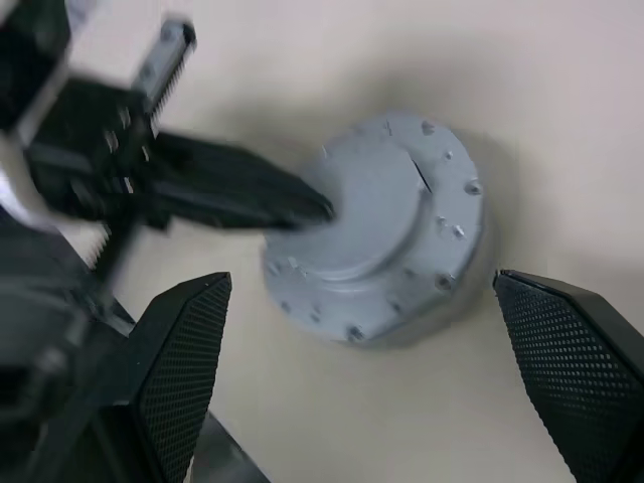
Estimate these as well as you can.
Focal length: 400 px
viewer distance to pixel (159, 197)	13.8 cm
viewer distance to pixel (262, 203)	13.6 cm
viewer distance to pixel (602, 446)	6.3 cm
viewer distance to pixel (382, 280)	13.2 cm
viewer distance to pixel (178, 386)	6.7 cm
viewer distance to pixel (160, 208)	14.3 cm
